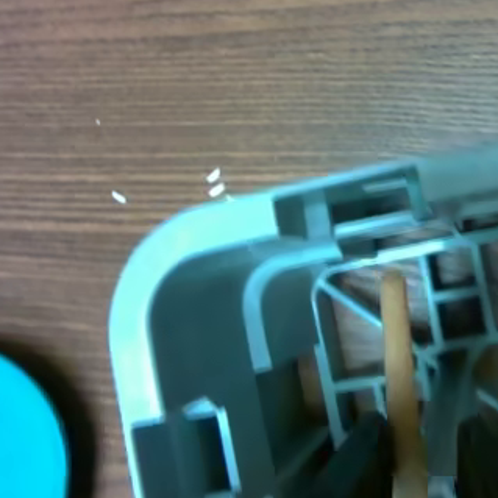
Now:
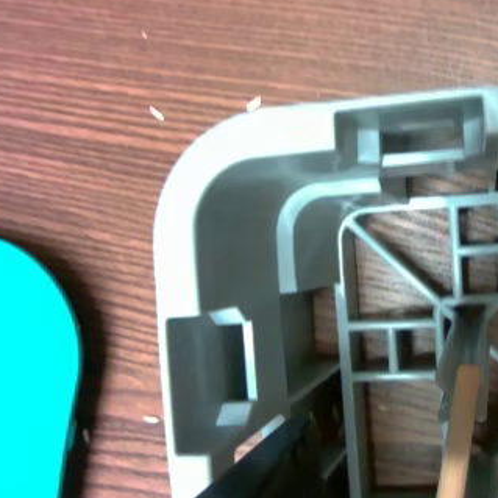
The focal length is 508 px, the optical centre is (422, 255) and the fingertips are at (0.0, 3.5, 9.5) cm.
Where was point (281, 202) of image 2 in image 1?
[243, 281]
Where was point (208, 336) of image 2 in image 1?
[183, 431]
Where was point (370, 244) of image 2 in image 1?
[345, 301]
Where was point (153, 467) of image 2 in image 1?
out of view
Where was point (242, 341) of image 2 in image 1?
[218, 431]
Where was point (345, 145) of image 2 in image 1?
[295, 223]
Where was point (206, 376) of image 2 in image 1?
[186, 473]
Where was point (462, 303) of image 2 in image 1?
[444, 350]
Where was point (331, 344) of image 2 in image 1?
[320, 406]
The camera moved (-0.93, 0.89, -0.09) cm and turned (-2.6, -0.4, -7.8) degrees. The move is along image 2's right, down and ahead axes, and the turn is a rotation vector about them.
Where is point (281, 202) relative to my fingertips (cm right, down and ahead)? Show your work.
Match in image 1: (243, 281)
Lens distortion: small
With the camera's turn undone = (243, 281) rotated by (2.6, 0.4, 7.8) degrees = (247, 234)
Disparity in x = 247 − 281 = -34 px
Pixels from centre = 247 − 422 = -175 px
Depth = (focal length × move right − pixels from centre × move ahead) / disparity = (508 × (-0.93) − (-175) × (-0.09)) / (-34) = (-472.44 − 15.75) / (-34) = -488.19 / (-34) = 14.4 cm
Right of the camera = (x − centre x) × depth / focal length = (281 − 422) × 14.4 / 508 = -4.0 cm
Down from the camera = (y − centre y) × depth / focal length = (202 − 255) × 14.4 / 508 = -1.5 cm
From the fingertips = (right, down, depth) − fingertips = (-4.0, -1.5, 14.4) − (0.0, 3.5, 9.5) = (-4.0, -5.0, 4.9) cm
Between the fingers? no
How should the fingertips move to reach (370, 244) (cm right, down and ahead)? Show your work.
Match in image 1: (345, 301)
Lens distortion: small
With the camera's turn undone = (345, 301) rotated by (2.6, 0.4, 7.8) degrees = (345, 267)
Disparity in x = 345 − 370 = -25 px
Pixels from centre = 345 − 422 = -77 px
Depth = (focal length × move right − pixels from centre × move ahead) / disparity = (508 × (-0.93) − (-77) × (-0.09)) / (-25) = (-472.44 − 6.93) / (-25) = -479.37 / (-25) = 19.2 cm
Right of the camera = (x − centre x) × depth / focal length = (370 − 422) × 19.2 / 508 = -2.0 cm
Down from the camera = (y − centre y) × depth / focal length = (244 − 255) × 19.2 / 508 = -0.4 cm
From the fingertips = (right, down, depth) − fingertips = (-2.0, -0.4, 19.2) − (0.0, 3.5, 9.5) = (-2.0, -3.9, 9.7) cm
Between the fingers? no
